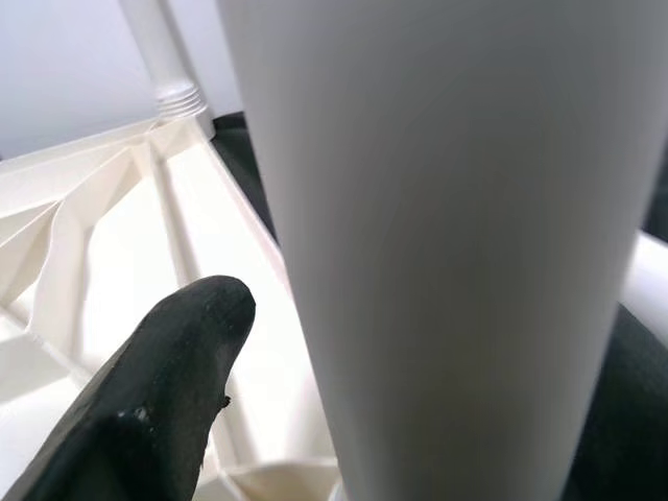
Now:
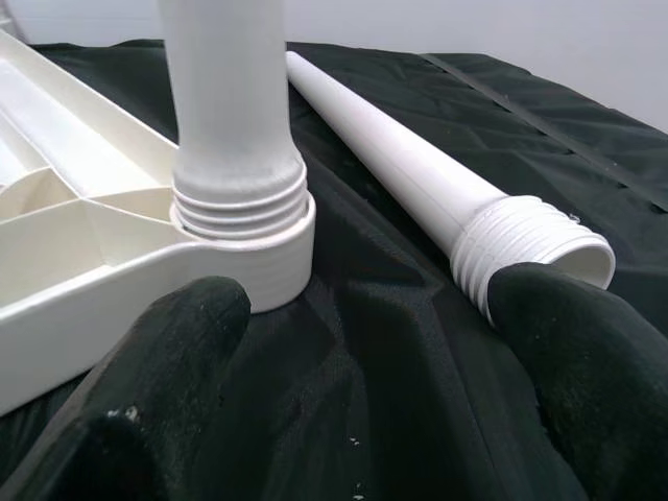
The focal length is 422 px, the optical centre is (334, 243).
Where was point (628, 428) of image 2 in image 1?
on the gripper
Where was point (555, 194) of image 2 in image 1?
out of view
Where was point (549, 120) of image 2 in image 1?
out of view
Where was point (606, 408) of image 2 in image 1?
on the gripper
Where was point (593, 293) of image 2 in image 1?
on the gripper
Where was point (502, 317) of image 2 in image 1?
on the gripper
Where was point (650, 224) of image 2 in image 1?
out of view
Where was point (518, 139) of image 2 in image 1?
out of view
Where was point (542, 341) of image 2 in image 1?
on the gripper
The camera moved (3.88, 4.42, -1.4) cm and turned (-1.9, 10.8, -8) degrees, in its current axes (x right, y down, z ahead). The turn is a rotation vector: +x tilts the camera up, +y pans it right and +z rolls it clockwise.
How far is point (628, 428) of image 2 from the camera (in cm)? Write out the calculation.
Same point in image 1: it moves with the camera, so can't triangulate
Depth by eye ≈ 6.0 cm
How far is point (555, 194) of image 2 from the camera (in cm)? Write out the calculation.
Same point in image 1: out of view, so can't triangulate
Depth by eye ≈ 25.1 cm
